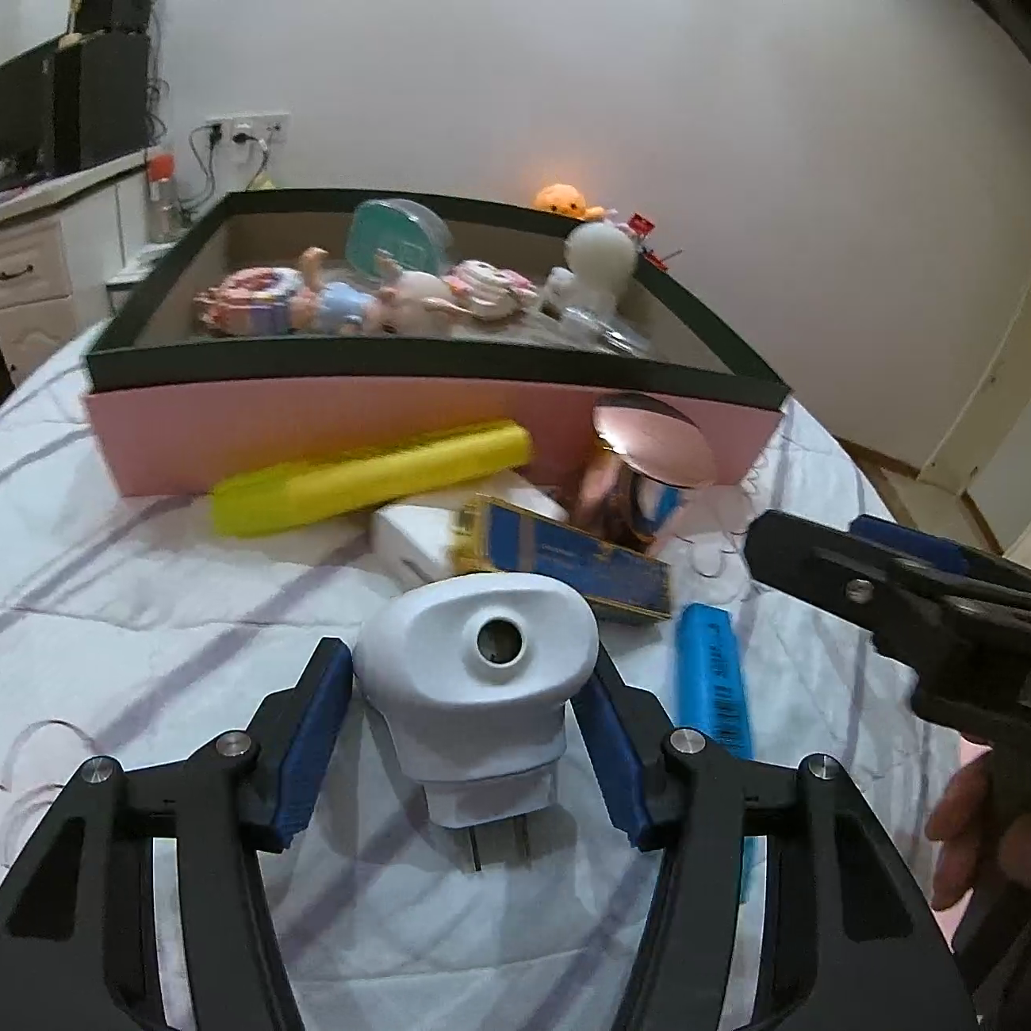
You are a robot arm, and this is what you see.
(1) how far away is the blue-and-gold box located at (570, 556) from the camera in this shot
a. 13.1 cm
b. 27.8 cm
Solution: a
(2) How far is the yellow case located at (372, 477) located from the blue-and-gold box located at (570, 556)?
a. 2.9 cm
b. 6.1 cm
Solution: b
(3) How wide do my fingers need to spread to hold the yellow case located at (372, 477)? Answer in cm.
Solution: 1.7 cm.
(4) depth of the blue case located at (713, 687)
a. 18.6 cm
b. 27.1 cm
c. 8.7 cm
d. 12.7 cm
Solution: d
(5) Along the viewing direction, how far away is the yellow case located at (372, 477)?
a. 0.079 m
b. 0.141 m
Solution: b
